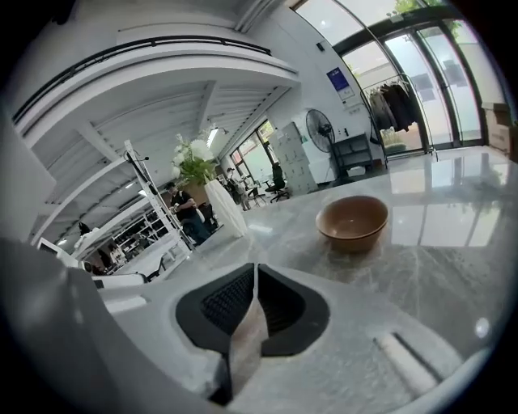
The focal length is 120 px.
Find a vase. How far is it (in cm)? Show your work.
Pixel: (227, 209)
Edges: (215, 213), (233, 199)
Size in the image = √((233 - 215)² + (213 - 199)²) = 23 px
Actual size ≈ 7.8 cm
Distance from the camera = focal length × actual size / size in the image = 120 × 7.8 / 23 = 40.7 cm
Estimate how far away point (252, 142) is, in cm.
460.5
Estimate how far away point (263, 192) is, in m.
4.88
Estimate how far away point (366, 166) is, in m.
1.92
